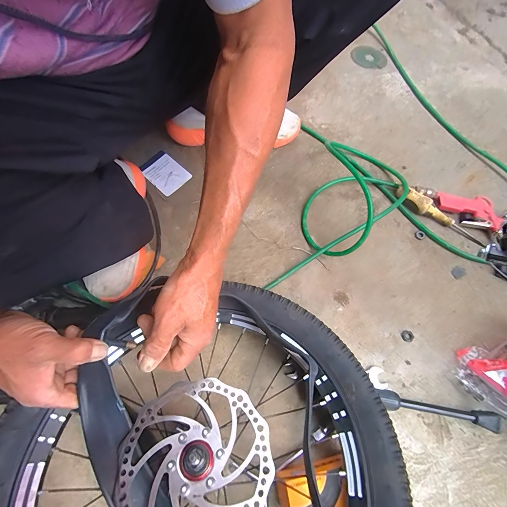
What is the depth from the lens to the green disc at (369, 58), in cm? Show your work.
Edge pixels: (350, 55), (387, 60)
Real span across the line of sight ≈ 9.8 cm
Span in pixels = √((387 - 350)² + (60 - 55)²) = 37 px
Focal length ≈ 280 px
Depth = focal length × real span / span in pixels = 280 × 9.8 / 37 = 74.2 cm
